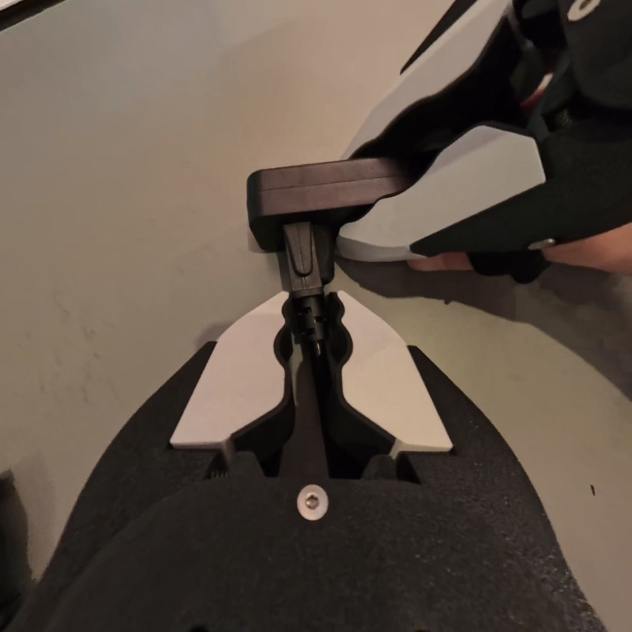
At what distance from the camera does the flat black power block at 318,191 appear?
117 millimetres

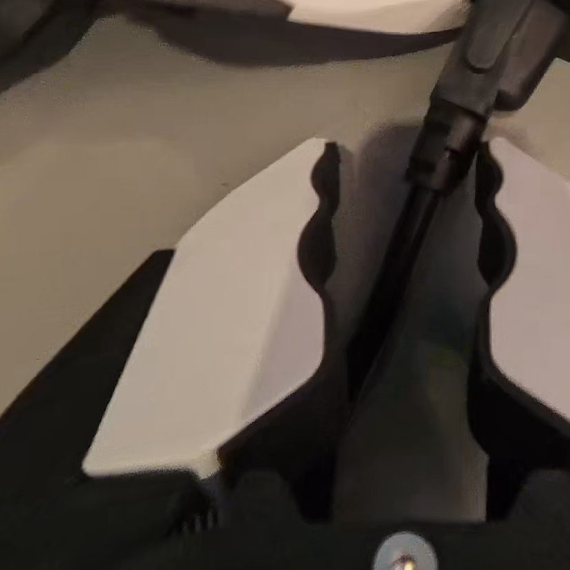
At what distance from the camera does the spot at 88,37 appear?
173 millimetres

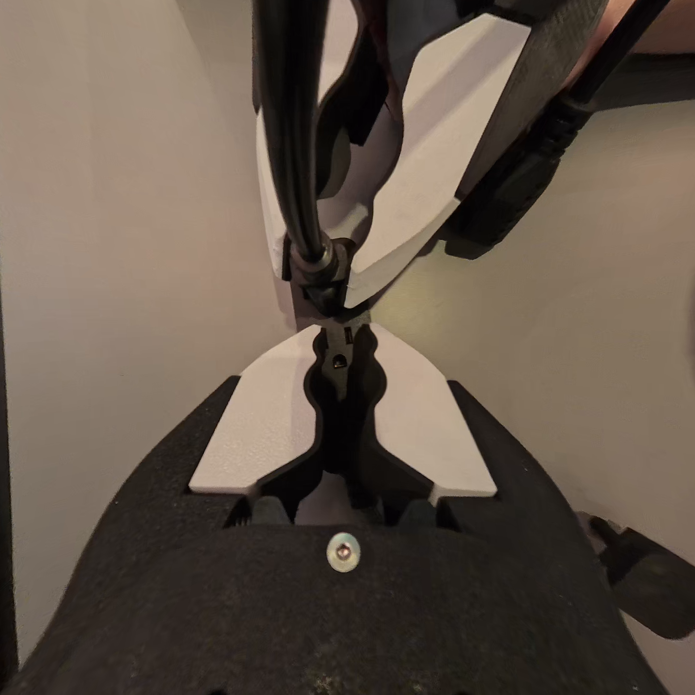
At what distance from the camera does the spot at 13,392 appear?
171 millimetres

